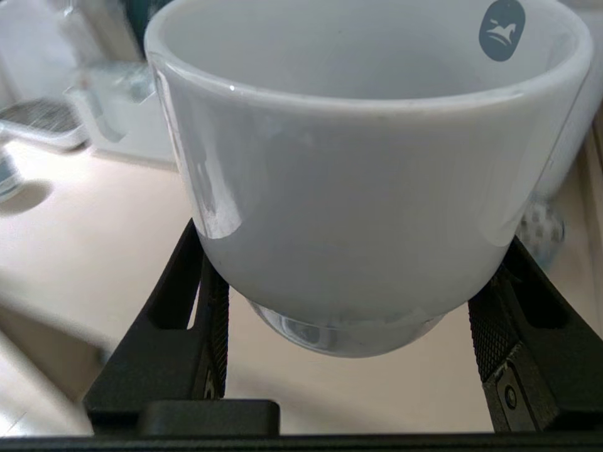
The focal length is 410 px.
the spot at <50, 48> depth value:
63 cm
the spot at <272, 346> camera range:
39 cm
depth separation the spot at <112, 90> to the spot at <36, 168>:
9 cm
the spot at <280, 365> depth from viewpoint:
38 cm
the spot at <15, 40> depth (from camera):
65 cm
depth to the spot at <435, 379>:
36 cm
